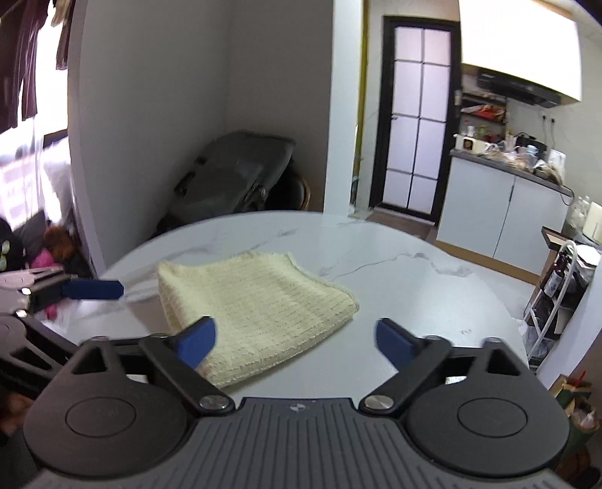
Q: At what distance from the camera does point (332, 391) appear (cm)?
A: 21.3 cm
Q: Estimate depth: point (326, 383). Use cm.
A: 22.0 cm
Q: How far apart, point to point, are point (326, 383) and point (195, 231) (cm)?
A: 36.4 cm
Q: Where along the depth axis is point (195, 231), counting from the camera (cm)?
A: 47.7 cm
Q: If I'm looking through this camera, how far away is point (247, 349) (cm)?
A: 22.4 cm
